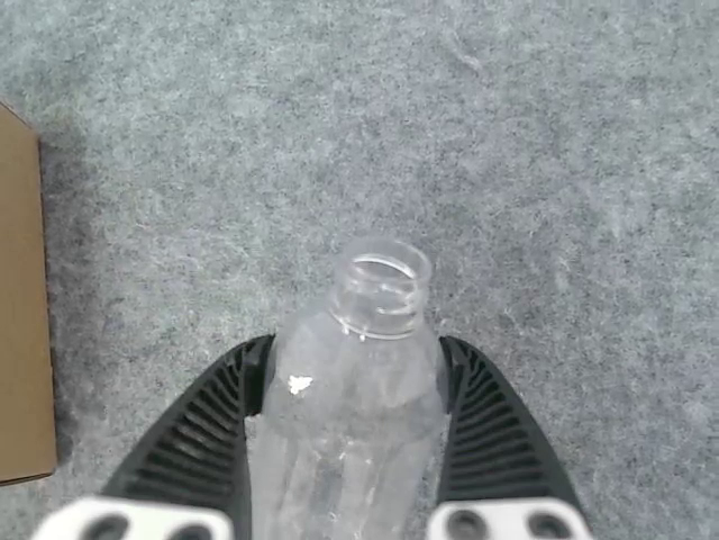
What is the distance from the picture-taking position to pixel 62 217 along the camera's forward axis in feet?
0.768

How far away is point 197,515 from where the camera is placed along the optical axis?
7.4cm

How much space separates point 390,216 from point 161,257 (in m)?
0.103

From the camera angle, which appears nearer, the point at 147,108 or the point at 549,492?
the point at 549,492

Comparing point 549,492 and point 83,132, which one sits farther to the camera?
point 83,132

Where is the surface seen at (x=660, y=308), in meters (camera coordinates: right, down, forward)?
(0.118, 0.015, 0.208)

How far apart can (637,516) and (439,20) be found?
236 millimetres

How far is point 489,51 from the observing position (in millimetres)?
250

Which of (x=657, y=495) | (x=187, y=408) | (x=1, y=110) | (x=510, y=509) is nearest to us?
(x=510, y=509)

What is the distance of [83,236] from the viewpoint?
0.231 meters

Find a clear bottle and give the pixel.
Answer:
(360,439)

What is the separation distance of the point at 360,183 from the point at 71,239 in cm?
13.3

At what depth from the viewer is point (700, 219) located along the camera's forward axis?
219 millimetres

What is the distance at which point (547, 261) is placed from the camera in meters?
0.217

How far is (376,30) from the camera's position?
0.843 ft

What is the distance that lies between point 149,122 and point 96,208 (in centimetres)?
4.9

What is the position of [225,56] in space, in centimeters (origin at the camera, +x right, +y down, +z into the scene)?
(-7.4, -10.8, 25.7)

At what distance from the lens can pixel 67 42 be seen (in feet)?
0.874
